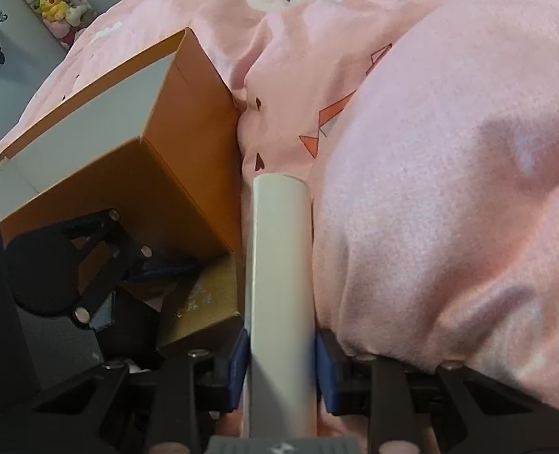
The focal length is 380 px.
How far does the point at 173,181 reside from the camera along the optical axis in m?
0.214

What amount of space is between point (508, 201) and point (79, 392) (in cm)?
11.6

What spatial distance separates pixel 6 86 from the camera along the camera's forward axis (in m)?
1.527

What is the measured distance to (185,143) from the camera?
0.801ft

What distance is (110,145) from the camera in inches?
16.93

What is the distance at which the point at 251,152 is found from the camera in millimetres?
314

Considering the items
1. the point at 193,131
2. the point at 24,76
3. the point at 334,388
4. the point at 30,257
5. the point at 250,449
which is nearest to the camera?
the point at 250,449

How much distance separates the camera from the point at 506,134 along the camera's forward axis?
91 mm

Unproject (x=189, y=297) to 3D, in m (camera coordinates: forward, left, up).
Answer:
(0.246, 0.059, -0.045)

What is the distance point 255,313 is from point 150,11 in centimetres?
56.5

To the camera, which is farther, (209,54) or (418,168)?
(209,54)

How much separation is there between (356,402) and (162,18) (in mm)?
558

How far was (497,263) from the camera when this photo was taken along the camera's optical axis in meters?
0.089

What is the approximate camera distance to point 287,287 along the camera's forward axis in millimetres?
138

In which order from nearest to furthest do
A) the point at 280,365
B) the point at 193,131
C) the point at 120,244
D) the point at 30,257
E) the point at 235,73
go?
the point at 280,365 → the point at 30,257 → the point at 120,244 → the point at 193,131 → the point at 235,73

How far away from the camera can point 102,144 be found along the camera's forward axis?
427 mm

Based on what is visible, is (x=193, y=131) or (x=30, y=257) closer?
(x=30, y=257)

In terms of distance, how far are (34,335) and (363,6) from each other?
376mm

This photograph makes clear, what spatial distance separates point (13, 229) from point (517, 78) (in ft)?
0.941

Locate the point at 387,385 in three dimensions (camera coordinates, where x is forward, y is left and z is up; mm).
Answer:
(80, -24, -35)

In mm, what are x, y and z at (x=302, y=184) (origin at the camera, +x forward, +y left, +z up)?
(166, -10, 18)

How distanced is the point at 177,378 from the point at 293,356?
0.173ft

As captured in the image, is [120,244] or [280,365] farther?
[120,244]
